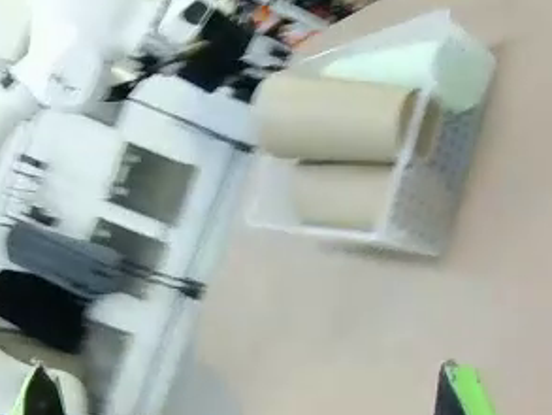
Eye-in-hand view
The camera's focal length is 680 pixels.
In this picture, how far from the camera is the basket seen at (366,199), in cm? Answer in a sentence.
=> In this image, the depth of the basket seen at (366,199) is roughly 58.6 cm.
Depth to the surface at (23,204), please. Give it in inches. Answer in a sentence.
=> The camera is separated from the surface at (23,204) by 155.3 in.
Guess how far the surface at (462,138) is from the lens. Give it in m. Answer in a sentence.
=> From the viewpoint of this photo, the surface at (462,138) is 0.575 m away.
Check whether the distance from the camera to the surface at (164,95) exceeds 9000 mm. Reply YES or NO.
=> NO
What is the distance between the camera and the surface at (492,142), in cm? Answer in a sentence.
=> Along the camera's viewing axis, the surface at (492,142) is 56.0 cm out.
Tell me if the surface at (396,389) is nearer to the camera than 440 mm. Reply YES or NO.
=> NO
